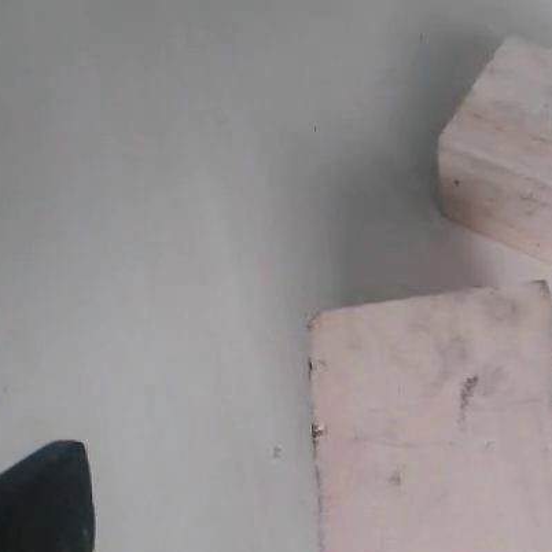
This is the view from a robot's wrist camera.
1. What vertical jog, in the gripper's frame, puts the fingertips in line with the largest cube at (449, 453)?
3.4 centimeters down
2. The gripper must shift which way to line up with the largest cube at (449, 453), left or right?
Right
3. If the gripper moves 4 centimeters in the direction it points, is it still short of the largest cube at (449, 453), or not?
Yes
